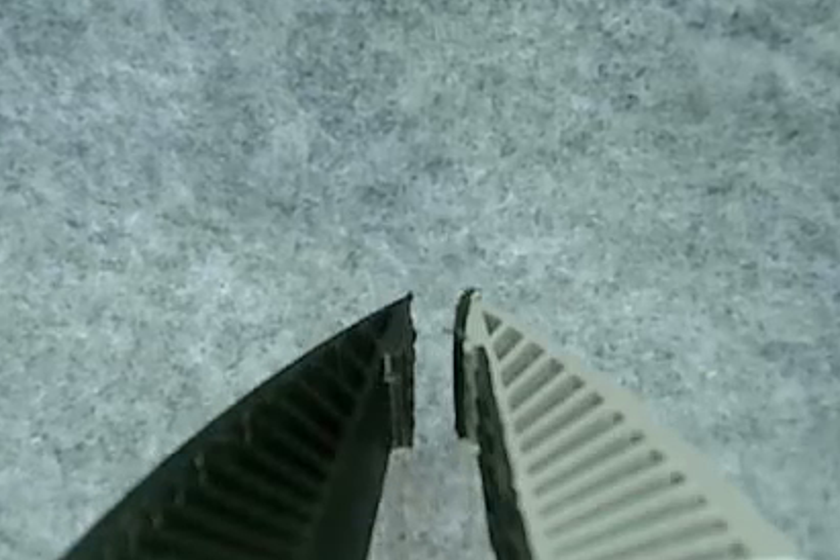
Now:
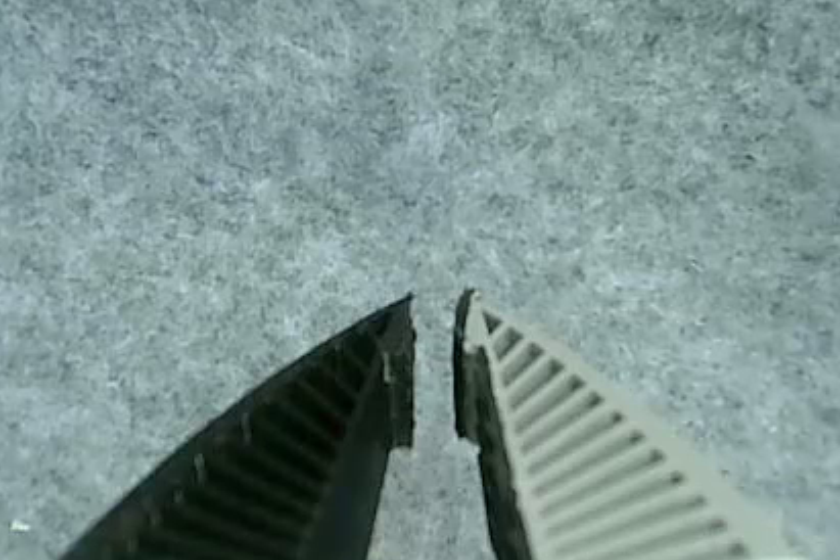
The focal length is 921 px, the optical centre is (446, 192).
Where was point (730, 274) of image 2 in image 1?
[636, 223]
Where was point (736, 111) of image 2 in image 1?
[610, 49]
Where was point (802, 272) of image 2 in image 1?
[710, 207]
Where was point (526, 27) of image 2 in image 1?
[368, 3]
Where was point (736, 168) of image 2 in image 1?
[621, 110]
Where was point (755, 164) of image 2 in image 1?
[639, 102]
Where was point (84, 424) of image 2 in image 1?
[19, 484]
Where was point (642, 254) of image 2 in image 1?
[539, 217]
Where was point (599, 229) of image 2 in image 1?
[489, 200]
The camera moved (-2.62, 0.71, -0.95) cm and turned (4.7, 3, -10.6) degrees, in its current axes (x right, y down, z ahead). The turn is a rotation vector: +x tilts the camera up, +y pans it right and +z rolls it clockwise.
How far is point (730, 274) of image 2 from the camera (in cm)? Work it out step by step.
Match in image 1: (636, 223)
Lens distortion: small
Corrected for the turn = (636, 223) rotated by (-4.7, -3, 10.6) degrees = (572, 328)
Shift in x = 572 - 730 = -158 px
Pixels from centre = 572 - 446 = 126 px
Depth = (focal length * move right - pixels from centre * move ahead) / shift = (921 * (-2.62) - 126 * (-0.95)) / (-158) = (-2413.02 - (-119.7)) / (-158) = -2293.32 / (-158) = 14.5 cm
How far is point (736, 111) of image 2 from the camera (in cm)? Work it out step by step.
Match in image 1: (610, 49)
Lens distortion: small
Corrected for the turn = (610, 49) rotated by (-4.7, -3, 10.6) degrees = (576, 154)
Shift in x = 576 - 736 = -160 px
Pixels from centre = 576 - 446 = 130 px
Depth = (focal length * move right - pixels from centre * move ahead) / shift = (921 * (-2.62) - 130 * (-0.95)) / (-160) = (-2413.02 - (-123.5)) / (-160) = -2289.52 / (-160) = 14.3 cm
